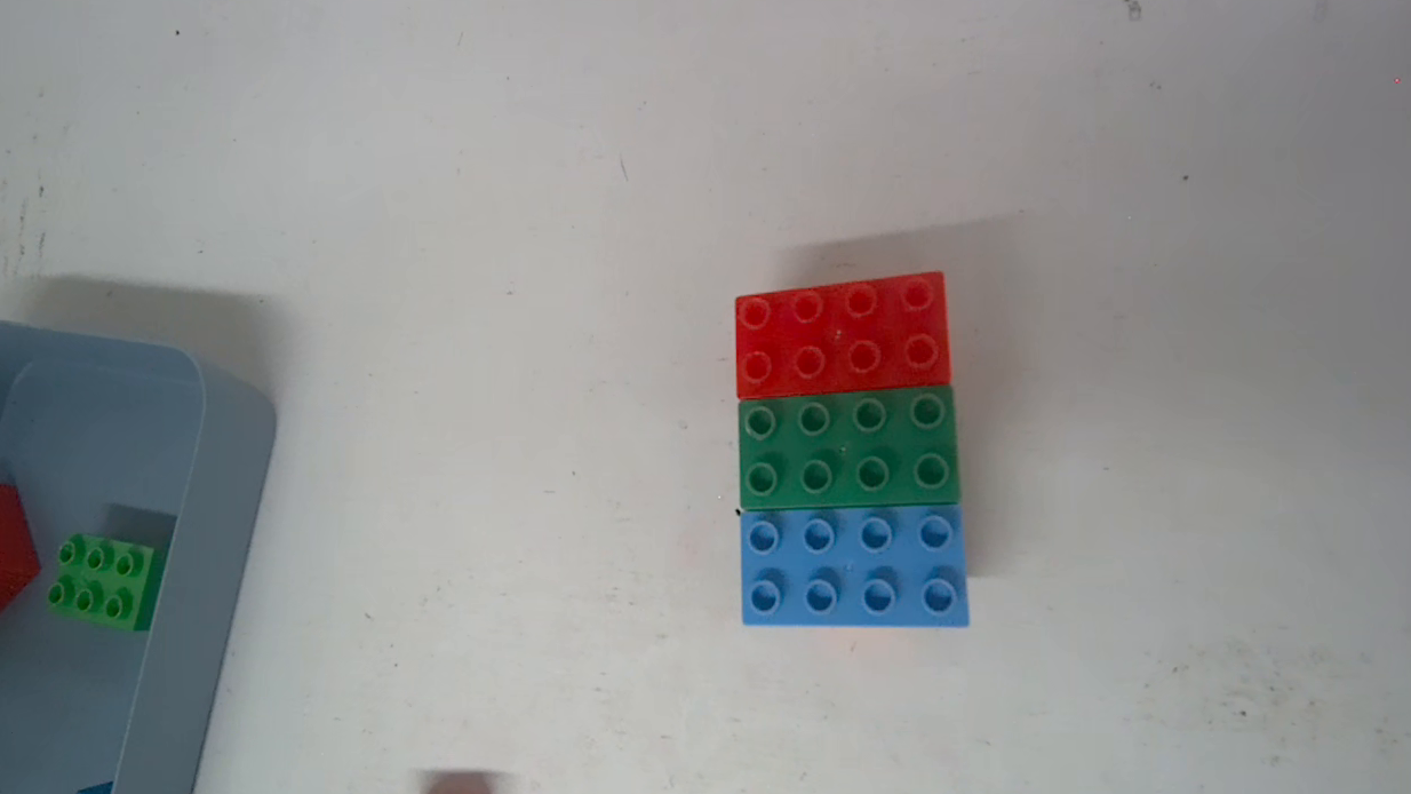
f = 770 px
> Range to the blue lego brick at (838,566)?
Roughly 22.1 centimeters.
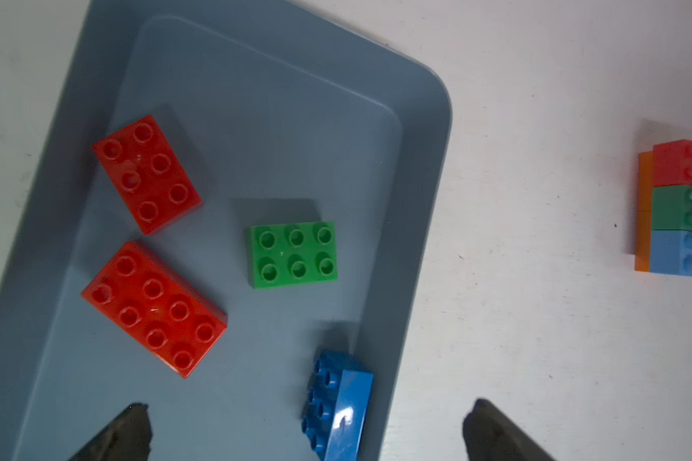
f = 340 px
> Range to the green brick at (291,250)?
Roughly 19.0 centimeters.
